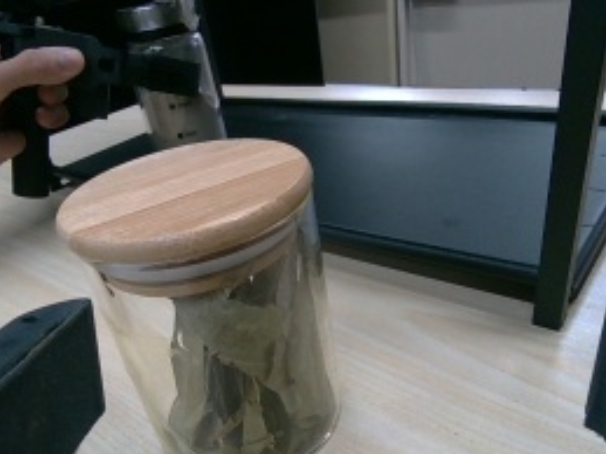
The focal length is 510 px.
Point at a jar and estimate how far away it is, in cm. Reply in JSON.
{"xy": [190, 228], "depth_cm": 9.4}
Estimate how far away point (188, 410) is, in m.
0.127
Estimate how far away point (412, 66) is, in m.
1.714
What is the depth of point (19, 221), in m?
0.368
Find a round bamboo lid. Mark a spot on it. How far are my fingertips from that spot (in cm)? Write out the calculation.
Where the fingertips would meet: pixel (335, 321), depth ≈ 11.2 cm
Round bamboo lid: pixel (202, 197), depth ≈ 10.4 cm
Ahead = object depth − fingertip depth = 10.4 − 11.2 = -0.8 cm
Right of the fingertips ≈ -2.8 cm
Down from the fingertips ≈ -2.6 cm
Total distance = √(ahead² + right² + down²) = √((-0.8)² + (-2.8)² + (-2.6)²) = 3.9 cm
